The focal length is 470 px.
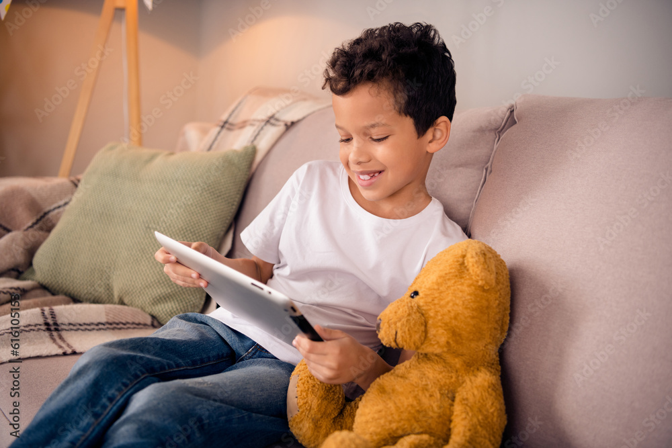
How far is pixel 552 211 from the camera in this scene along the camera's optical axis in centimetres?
77

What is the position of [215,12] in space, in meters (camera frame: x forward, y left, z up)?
(2.38, 0.61, 1.07)

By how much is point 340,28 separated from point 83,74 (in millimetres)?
1419

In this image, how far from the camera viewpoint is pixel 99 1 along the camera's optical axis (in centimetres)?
226

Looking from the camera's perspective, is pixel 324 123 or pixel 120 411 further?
pixel 324 123

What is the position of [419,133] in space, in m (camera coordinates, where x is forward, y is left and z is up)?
(0.88, -0.15, 0.17)

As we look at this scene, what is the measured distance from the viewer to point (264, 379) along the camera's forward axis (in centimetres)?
78

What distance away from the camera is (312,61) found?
1.80m

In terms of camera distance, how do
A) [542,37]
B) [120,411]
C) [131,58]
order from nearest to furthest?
[120,411] < [542,37] < [131,58]

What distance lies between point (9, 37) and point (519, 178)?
2324mm

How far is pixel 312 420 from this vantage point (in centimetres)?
71

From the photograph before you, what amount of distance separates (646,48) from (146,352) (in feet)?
3.82

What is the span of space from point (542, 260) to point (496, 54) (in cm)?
74

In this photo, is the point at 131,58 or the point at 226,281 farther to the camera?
the point at 131,58

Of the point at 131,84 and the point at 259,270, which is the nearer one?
the point at 259,270

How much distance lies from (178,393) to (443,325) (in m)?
0.38

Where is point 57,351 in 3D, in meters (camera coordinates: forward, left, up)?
(0.99, 0.58, -0.27)

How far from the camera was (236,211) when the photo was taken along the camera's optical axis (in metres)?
1.32

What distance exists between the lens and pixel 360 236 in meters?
0.93

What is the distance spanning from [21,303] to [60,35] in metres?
1.61

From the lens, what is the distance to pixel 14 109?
2203 mm

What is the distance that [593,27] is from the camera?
109 cm

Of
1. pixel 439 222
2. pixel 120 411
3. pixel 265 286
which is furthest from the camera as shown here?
pixel 439 222
